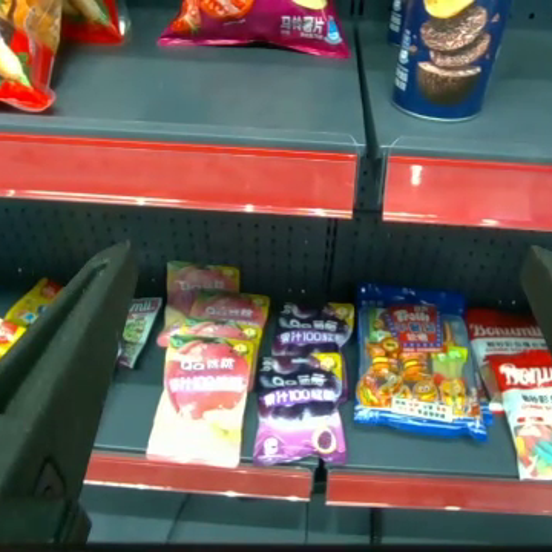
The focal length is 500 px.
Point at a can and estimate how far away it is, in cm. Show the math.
Pixel: (451, 28)
Opposite edges: (398, 49), (492, 63)
Size in the image = √((492 − 398)² + (63 − 49)²) = 95 px
True size ≈ 6.2 cm
Depth = focal length × true size ÷ size in the image = 500 × 6.2 ÷ 95 = 32.6 cm
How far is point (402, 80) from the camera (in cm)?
34.7
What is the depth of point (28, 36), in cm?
33.6
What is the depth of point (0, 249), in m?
0.759
